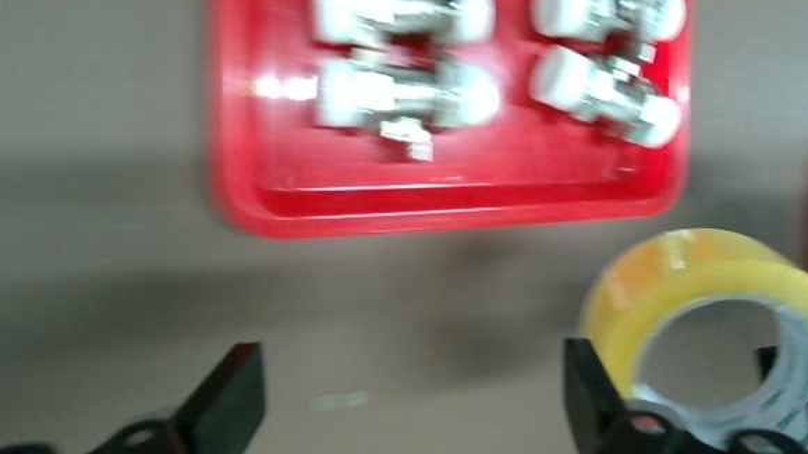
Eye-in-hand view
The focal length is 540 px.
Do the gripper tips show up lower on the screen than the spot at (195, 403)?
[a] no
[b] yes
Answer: [a] no
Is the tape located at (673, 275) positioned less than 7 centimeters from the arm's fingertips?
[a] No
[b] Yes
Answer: [a] No
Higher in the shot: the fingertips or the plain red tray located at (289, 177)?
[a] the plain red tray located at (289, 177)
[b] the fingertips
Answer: [a] the plain red tray located at (289, 177)
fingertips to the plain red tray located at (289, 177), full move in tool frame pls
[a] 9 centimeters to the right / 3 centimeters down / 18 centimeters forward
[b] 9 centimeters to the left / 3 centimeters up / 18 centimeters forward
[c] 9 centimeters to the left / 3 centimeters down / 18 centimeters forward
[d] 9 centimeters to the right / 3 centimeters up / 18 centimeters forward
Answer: [b] 9 centimeters to the left / 3 centimeters up / 18 centimeters forward
